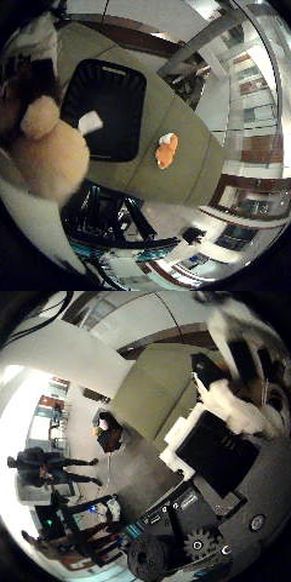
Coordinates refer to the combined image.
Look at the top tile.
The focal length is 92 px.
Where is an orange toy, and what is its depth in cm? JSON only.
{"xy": [166, 149], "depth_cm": 48.3}
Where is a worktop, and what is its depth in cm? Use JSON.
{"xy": [190, 142], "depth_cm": 68.5}
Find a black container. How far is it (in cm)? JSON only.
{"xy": [105, 111], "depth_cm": 42.0}
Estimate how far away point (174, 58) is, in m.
4.044
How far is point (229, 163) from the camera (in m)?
1.649
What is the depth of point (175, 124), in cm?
63.0
